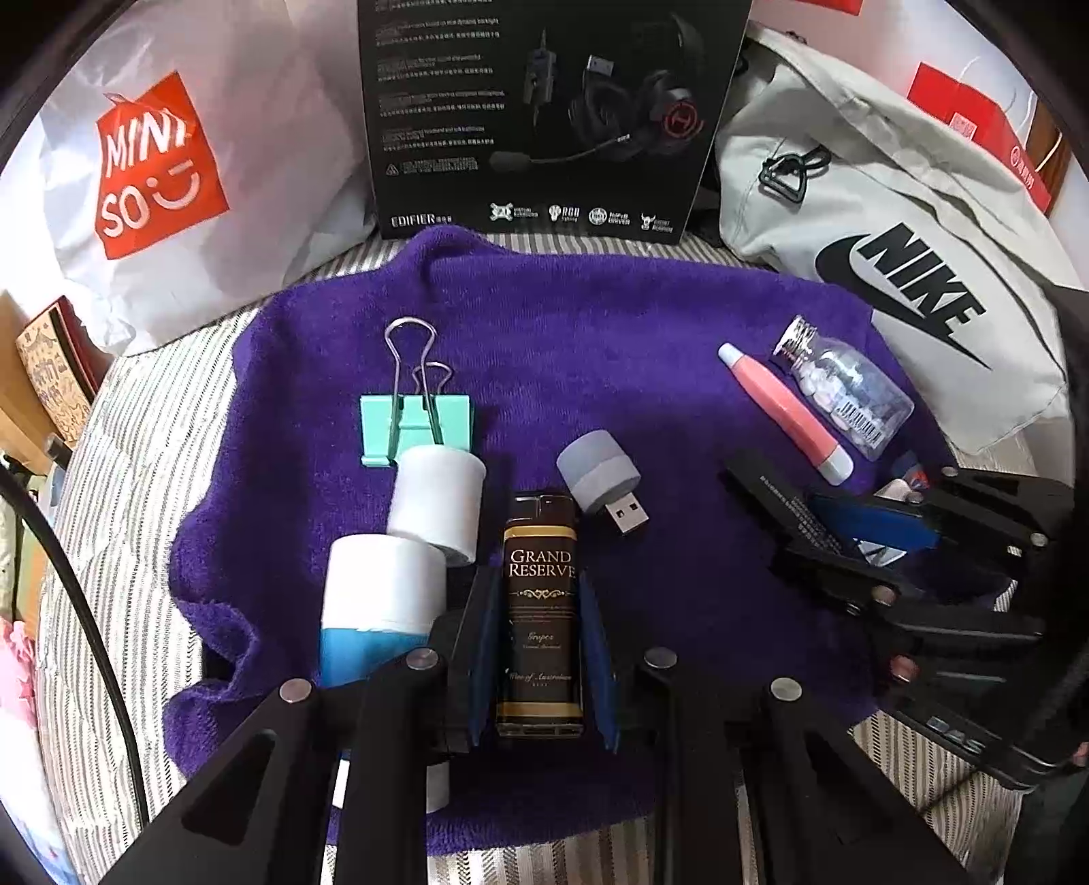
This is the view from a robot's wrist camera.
Before I pick it up, is the white roll at (x=440, y=480) wider than 1 cm? yes
Between the purple towel at (x=557, y=348) and the pink pen at (x=761, y=385), how far is it? 9.8 cm
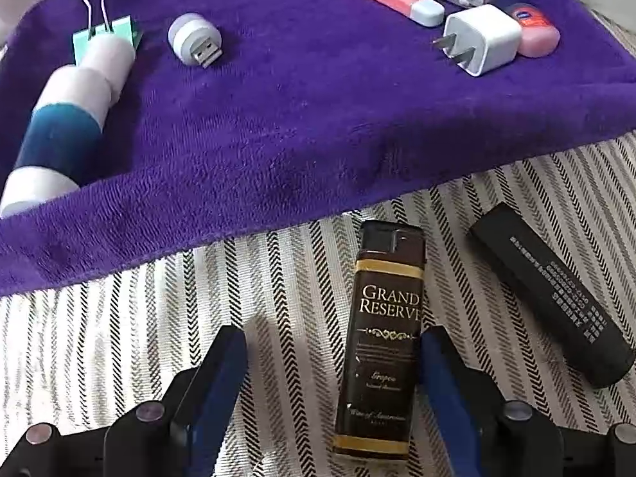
Between the dark brown Grand Reserve lighter at (x=381, y=357) and the purple towel at (x=331, y=106), how far is it? 10.5 cm
